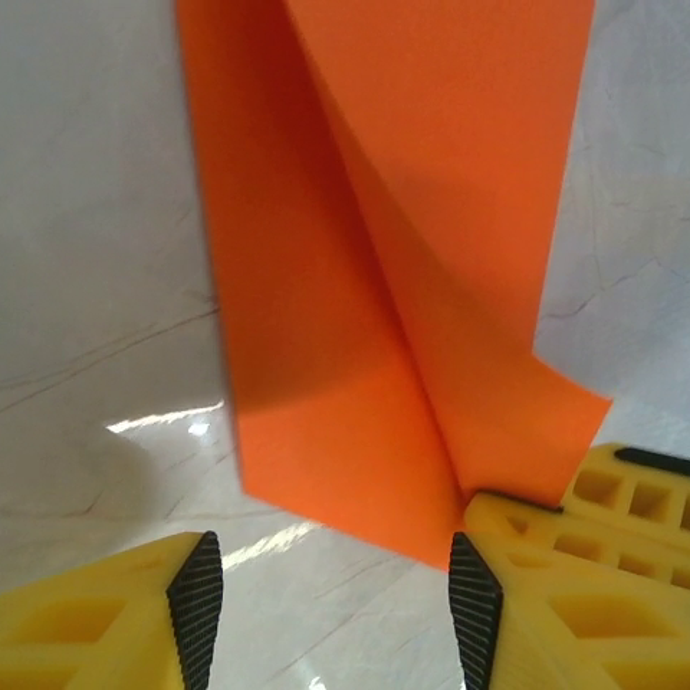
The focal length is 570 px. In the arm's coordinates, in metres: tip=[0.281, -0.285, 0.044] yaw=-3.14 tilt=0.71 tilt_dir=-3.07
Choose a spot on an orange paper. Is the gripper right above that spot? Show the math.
Orange paper: at (381, 143)
Where the gripper would land: (250, 489)
Error right in the picture ≈ 0.030 m
Error up in the picture ≈ 0.062 m
Picture right, in the arm's axes = (cos(yaw), sin(yaw)) = (cos(-3.14), sin(-3.14)) = (-1.000, -0.002)
Picture up, in the arm's axes = (-sin(yaw), cos(yaw)) = (0.002, -1.000)
Move = error right × picture right + error up × picture up = 0.030 × (-1.000, -0.002) + 0.062 × (0.002, -1.000) = (-0.030, -0.062) m
Goal = tip + move = (0.281, -0.285) + (-0.030, -0.062) = (0.251, -0.347) m
Distance to move = √((-0.030)² + (-0.062)²) = 0.069 m
Lined up (within 0.02 m)? 0.069 ≥ 0.02, so no
